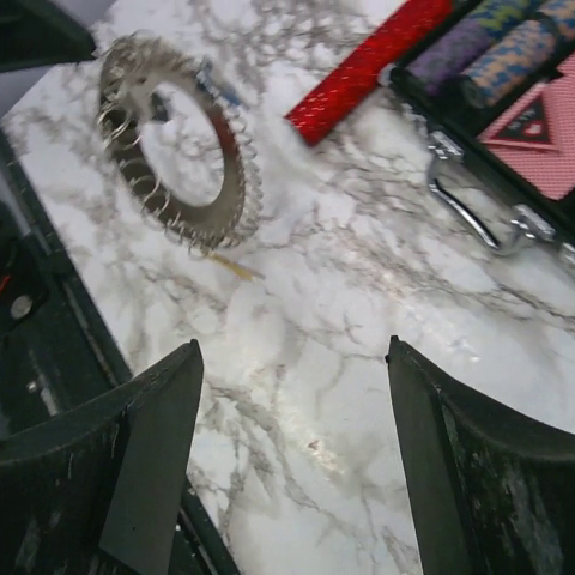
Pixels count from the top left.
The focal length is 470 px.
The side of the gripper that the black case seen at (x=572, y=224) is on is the right.
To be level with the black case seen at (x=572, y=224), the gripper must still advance 15.8 cm.
